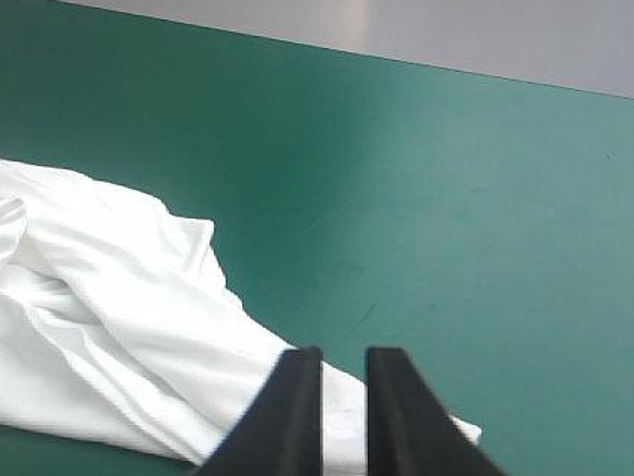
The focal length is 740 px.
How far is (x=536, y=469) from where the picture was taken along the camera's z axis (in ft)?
1.14

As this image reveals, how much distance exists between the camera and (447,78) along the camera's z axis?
2.426 ft

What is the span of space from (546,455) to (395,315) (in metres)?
0.11

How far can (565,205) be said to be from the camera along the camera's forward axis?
0.55 meters

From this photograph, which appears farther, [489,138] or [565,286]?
[489,138]

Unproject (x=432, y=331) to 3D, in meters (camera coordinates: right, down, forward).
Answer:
(0.066, 0.053, 0.421)

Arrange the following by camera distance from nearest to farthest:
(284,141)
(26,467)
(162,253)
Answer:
(26,467), (162,253), (284,141)

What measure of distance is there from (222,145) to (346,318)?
0.22m

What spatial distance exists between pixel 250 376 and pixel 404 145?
30.1cm

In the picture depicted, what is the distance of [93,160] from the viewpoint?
55.2 cm

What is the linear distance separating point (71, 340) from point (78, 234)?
7.1 cm

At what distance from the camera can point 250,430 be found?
0.303ft

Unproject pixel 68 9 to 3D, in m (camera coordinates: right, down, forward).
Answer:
(-0.280, -0.257, 0.831)

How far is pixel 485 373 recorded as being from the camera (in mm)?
396

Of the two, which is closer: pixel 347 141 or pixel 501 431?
pixel 501 431

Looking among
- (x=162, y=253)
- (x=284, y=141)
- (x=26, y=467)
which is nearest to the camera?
(x=26, y=467)

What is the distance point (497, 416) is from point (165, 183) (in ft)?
0.94

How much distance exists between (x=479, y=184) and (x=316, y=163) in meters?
0.13

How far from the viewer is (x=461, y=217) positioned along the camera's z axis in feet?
1.72

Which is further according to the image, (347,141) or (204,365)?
(347,141)

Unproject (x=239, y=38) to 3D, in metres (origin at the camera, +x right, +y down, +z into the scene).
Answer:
(-0.084, -0.217, 0.796)

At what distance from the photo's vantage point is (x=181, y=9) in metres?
3.31

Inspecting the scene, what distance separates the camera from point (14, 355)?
0.37m
